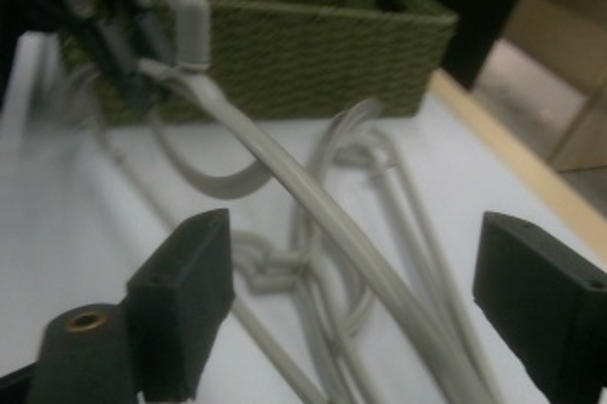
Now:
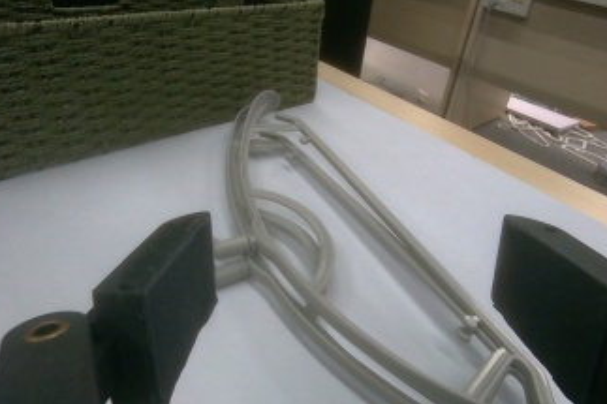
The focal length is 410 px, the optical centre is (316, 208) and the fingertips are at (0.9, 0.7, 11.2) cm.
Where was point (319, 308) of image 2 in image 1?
[342, 349]
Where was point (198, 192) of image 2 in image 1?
[271, 187]
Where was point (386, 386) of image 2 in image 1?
out of view
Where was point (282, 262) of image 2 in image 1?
[326, 288]
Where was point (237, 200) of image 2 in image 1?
[305, 209]
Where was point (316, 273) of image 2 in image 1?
[354, 311]
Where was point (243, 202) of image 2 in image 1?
[309, 212]
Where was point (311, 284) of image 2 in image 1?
[343, 321]
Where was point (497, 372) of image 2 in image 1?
out of view
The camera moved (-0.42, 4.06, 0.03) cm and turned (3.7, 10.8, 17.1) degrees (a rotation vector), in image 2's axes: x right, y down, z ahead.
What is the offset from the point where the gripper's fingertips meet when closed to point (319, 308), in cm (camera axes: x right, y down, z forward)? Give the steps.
Same point in image 1: (342, 349)
Lens distortion: small
Corrected for the turn = (342, 349) rotated by (-3.7, -10.8, -17.1) degrees = (311, 376)
Shift in y = 376 − 308 = 68 px
Pixels from centre = 376 − 208 = 168 px
Depth = (focal length × move down − pixels from centre × move ahead) / shift = (410 × 4.06 − 168 × 0.03) / 68 = (1664.6 − 5.04) / 68 = 1659.56 / 68 = 24.4 cm
Right of the camera = (x − centre x) × depth / focal length = (319 − 316) × 24.4 / 410 = 0.2 cm
Down from the camera = (y − centre y) × depth / focal length = (308 − 208) × 24.4 / 410 = 6.0 cm
From the fingertips = (right, down, depth) − fingertips = (0.2, 6.0, 24.4) − (0.9, 0.7, 11.2) = (-0.7, 5.3, 13.2) cm
Would the fingertips close on that exact spot? no
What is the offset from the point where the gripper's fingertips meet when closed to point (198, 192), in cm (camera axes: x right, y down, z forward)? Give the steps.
Same point in image 1: (271, 187)
Lens distortion: small
Corrected for the turn = (271, 187) rotated by (-3.7, -10.8, -17.1) degrees = (191, 239)
Shift in y = 239 − 192 = 47 px
Pixels from centre = 239 − 208 = 31 px
Depth = (focal length × move down − pixels from centre × move ahead) / shift = (410 × 4.06 − 31 × 0.03) / 47 = (1664.6 − 0.93) / 47 = 1663.67 / 47 = 35.4 cm
Right of the camera = (x − centre x) × depth / focal length = (198 − 316) × 35.4 / 410 = -10.2 cm
Down from the camera = (y − centre y) × depth / focal length = (192 − 208) × 35.4 / 410 = -1.4 cm
From the fingertips = (right, down, depth) − fingertips = (-10.2, -1.4, 35.4) − (0.9, 0.7, 11.2) = (-11.1, -2.1, 24.2) cm
Would the fingertips close on that exact spot? no
